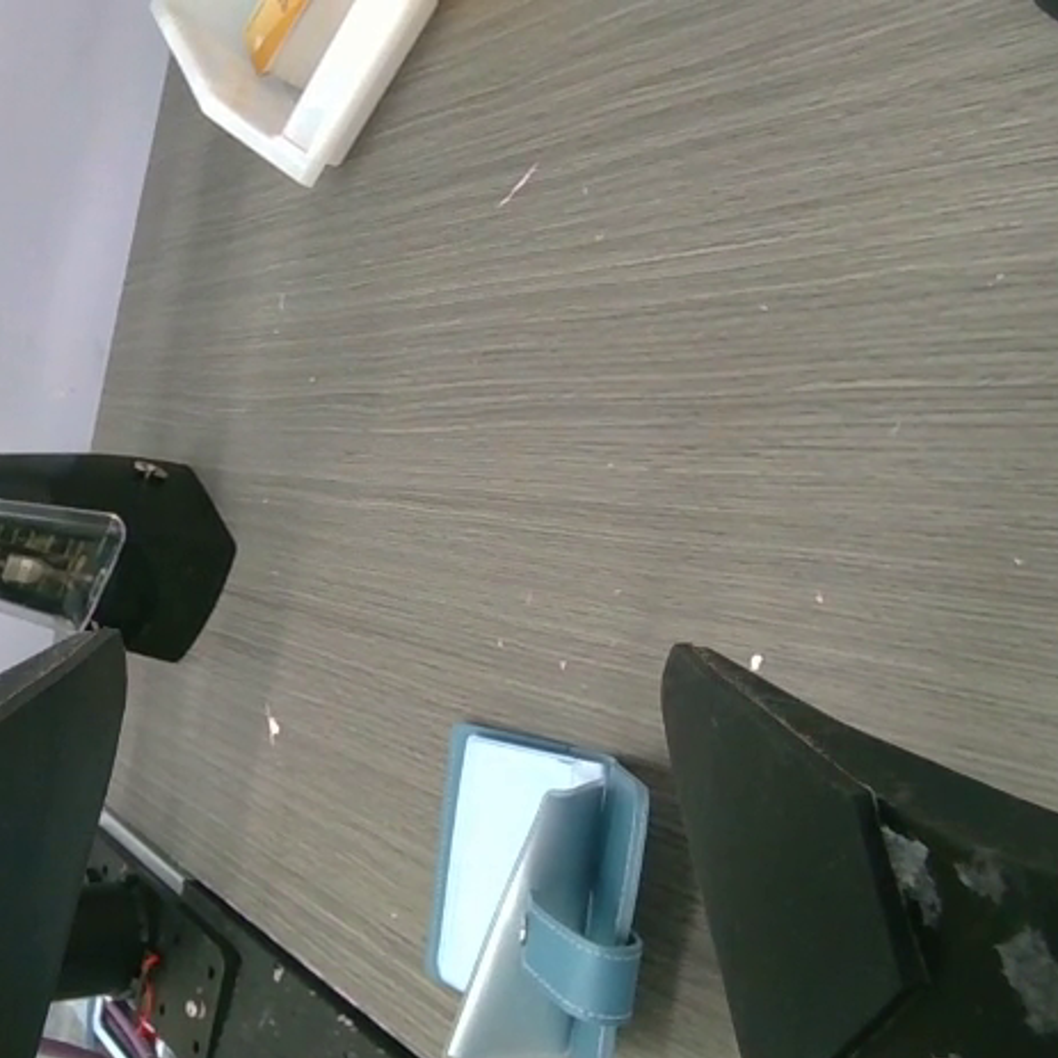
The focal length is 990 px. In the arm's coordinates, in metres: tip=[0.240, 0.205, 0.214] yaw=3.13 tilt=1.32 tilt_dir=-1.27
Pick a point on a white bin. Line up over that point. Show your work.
White bin: pixel (293, 113)
Going straight down, the gripper lands at: (945, 750)
Offset right in the picture ≈ -0.247 m
Offset up in the picture ≈ 0.340 m
Picture right, in the arm's axes = (cos(yaw), sin(yaw)) = (cos(3.13), sin(3.13)) = (-1.000, 0.012)
Picture up, in the arm's axes = (-sin(yaw), cos(yaw)) = (-0.012, -1.000)
Move = offset right · picture right + offset up · picture up = -0.247 · (-1.000, 0.012) + 0.340 · (-0.012, -1.000) = (0.243, -0.343) m
New position = tip + move = (0.240, 0.205) + (0.243, -0.343) = (0.483, -0.138) m
Length of the move = √(0.243² + (-0.343)²) = 0.420 m
Lined up before the move (within 0.02 m)? 0.420 ≥ 0.02, so no
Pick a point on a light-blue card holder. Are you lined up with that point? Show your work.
Light-blue card holder: pixel (542, 828)
Going straight down, the gripper lands at: (945, 750)
Offset right in the picture ≈ -0.107 m
Offset up in the picture ≈ -0.019 m
Picture right, in the arm's axes = (cos(yaw), sin(yaw)) = (cos(3.13), sin(3.13)) = (-1.000, 0.012)
Picture up, in the arm's axes = (-sin(yaw), cos(yaw)) = (-0.012, -1.000)
Move = offset right · picture right + offset up · picture up = -0.107 · (-1.000, 0.012) + (-0.019) · (-0.012, -1.000) = (0.107, 0.018) m
New position = tip + move = (0.240, 0.205) + (0.107, 0.018) = (0.347, 0.223) m
Length of the move = √(0.107² + 0.018²) = 0.109 m
Lined up (within 0.02 m)? 0.109 ≥ 0.02, so no
